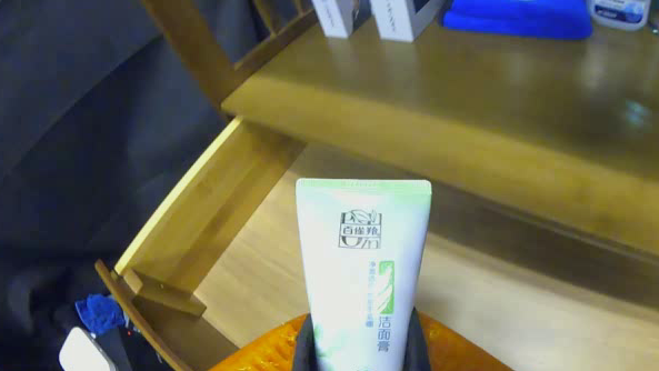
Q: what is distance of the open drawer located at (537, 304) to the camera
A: 9.3 inches
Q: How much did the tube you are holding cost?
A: Can't tell from the photo
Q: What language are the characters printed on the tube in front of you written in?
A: Chinese
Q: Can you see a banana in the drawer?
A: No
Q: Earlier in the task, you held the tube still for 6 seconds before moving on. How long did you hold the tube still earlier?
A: I held it still for 6 seconds.
